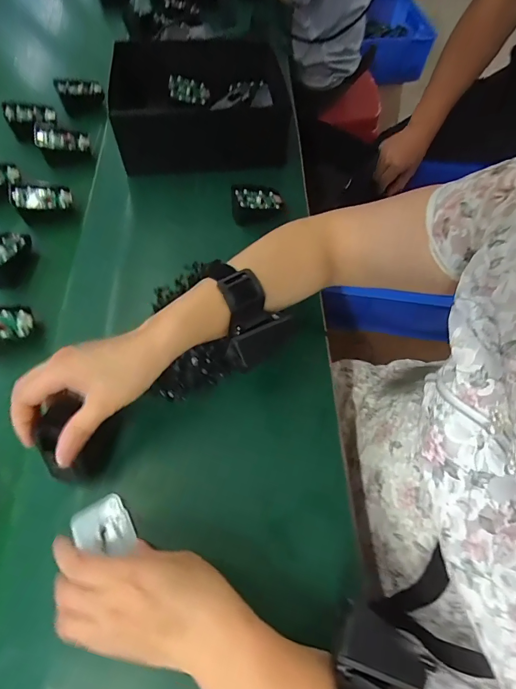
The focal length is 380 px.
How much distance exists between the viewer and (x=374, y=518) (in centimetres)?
39.6

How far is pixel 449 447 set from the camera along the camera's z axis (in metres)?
0.261

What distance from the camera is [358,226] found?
33.0 cm

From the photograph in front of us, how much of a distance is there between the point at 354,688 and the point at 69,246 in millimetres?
543

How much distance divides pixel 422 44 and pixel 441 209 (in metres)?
1.255

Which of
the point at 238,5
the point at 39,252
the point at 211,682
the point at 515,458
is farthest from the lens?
the point at 238,5

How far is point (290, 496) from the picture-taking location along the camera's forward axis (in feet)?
1.184

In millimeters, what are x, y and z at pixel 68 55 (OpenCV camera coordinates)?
(-790, -1207, 1574)

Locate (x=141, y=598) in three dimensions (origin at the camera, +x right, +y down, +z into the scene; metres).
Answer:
(-0.076, 0.166, 0.250)

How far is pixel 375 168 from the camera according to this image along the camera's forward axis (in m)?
0.770

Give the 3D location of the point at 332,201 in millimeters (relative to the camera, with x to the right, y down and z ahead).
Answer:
(168, -320, 837)

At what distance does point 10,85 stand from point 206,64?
5.751 ft

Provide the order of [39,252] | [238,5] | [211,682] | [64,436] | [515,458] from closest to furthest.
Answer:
[515,458] < [211,682] < [64,436] < [39,252] < [238,5]

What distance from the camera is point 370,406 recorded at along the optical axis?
47.6 centimetres

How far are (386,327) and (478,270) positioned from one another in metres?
0.545

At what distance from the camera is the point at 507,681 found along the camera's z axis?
20.7cm

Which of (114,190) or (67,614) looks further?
(114,190)

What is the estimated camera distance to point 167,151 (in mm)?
505

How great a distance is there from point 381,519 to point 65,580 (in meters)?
0.286

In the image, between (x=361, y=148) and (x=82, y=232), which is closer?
(x=82, y=232)

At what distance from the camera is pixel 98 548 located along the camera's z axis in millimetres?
319

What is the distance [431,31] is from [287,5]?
0.747 metres
